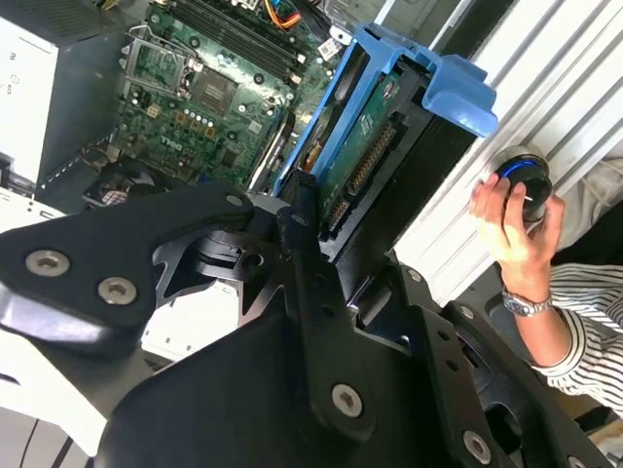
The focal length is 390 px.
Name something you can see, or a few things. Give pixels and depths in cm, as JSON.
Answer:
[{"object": "disk", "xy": [374, 147], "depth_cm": 11.6}]

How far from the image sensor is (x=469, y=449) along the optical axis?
6.6 centimetres

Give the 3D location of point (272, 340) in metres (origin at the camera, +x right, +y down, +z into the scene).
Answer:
(-0.007, 0.022, 0.077)

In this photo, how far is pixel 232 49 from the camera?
399mm

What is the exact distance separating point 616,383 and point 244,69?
71.7cm

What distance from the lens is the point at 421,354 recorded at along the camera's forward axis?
3.43 inches

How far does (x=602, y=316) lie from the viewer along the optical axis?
74.4 cm

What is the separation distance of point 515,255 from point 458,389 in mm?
461

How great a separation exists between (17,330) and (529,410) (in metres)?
0.106

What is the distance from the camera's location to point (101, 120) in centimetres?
42.4

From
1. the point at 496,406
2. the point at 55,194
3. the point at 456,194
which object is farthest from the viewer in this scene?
the point at 456,194

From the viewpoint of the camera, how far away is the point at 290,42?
39.3 centimetres

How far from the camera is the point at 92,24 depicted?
0.339 metres

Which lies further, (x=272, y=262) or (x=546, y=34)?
(x=546, y=34)

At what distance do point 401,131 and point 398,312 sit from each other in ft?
0.174

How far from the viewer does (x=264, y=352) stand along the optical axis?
7.4 centimetres

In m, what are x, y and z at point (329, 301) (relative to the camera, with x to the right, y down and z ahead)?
(0.004, 0.015, 0.085)

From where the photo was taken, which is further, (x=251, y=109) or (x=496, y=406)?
(x=251, y=109)
